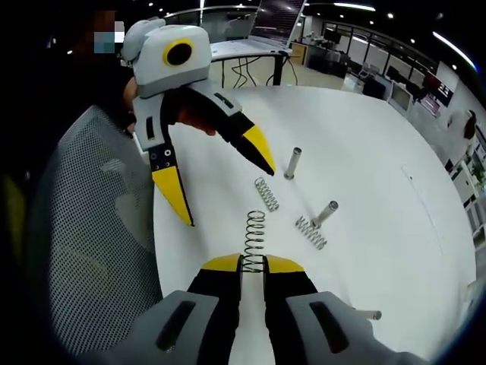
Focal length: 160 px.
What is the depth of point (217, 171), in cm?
25.8
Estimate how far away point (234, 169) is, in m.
0.262
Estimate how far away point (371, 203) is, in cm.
22.8
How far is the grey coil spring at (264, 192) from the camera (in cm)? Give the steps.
True size ≈ 5.4 cm
Endpoints: (256, 178), (275, 209)
Apparent size = √((275 - 256)² + (209 - 178)²) = 36 px
Depth = focal length × true size / apparent size = 160 × 5.4 / 36 = 24.0 cm
